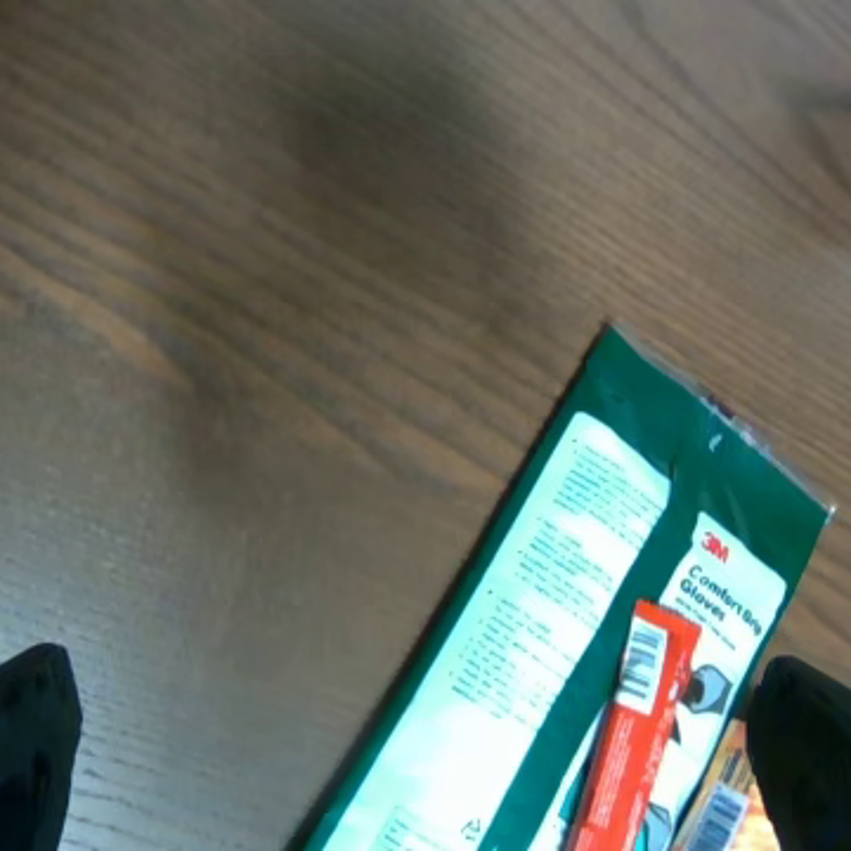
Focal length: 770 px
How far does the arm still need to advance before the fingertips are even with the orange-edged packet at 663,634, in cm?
16.5 cm

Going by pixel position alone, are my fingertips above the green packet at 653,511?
No

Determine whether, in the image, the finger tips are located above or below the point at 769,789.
Above

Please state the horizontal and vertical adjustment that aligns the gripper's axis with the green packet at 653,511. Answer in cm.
Right: 9.5 cm, down: 9.5 cm

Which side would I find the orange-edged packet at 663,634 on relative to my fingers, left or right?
Right

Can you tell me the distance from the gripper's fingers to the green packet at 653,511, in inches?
9.3 in

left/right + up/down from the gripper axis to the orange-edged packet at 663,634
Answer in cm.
Right: 9.7 cm, down: 13.4 cm

